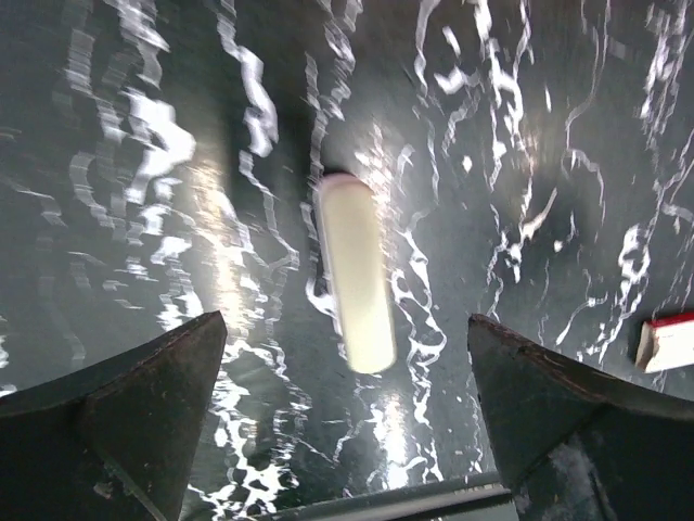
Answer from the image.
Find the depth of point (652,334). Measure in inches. ~12.5 inches
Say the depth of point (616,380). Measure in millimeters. ~85 millimeters
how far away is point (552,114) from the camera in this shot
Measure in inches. ~9.9 inches
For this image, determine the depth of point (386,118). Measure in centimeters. ~23.8 centimeters
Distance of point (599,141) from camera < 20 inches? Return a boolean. True
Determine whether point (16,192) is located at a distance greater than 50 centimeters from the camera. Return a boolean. False
